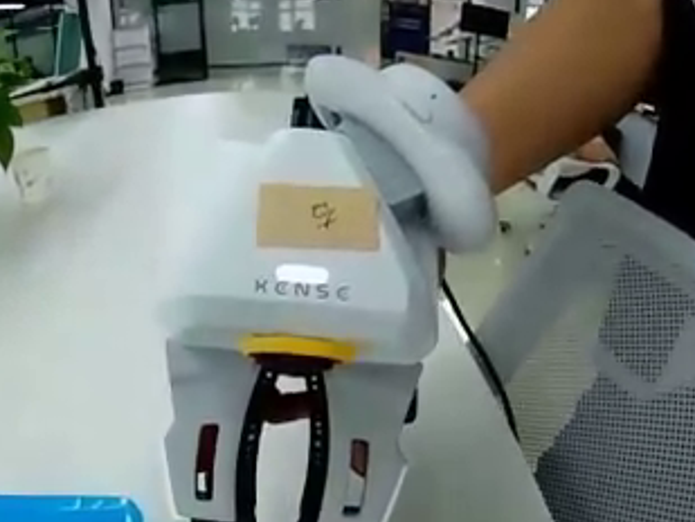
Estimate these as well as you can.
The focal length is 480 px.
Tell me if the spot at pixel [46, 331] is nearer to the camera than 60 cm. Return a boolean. true
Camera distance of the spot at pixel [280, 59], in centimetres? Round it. ~597 cm
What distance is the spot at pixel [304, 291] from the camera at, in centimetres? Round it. ~9 cm
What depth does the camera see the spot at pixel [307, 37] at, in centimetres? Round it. ~583 cm
